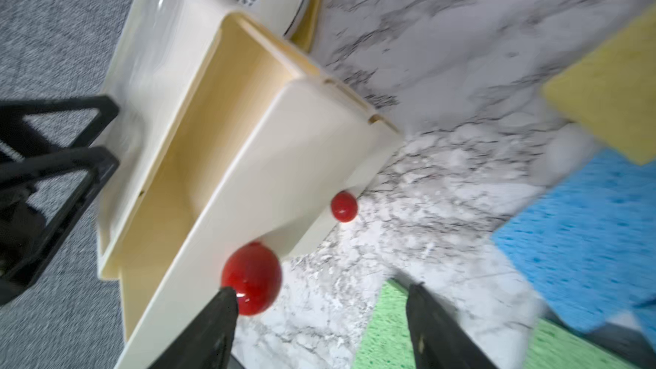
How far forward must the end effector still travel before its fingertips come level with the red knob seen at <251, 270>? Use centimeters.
I'd say 2.1 cm.
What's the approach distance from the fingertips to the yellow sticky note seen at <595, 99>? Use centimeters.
Close to 12.2 cm.
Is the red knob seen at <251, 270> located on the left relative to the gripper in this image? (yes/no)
yes
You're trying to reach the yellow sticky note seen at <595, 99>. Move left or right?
Easy: right.
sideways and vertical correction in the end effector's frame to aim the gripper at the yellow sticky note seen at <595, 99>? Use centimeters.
You'd move 20.0 cm right and 4.3 cm up.
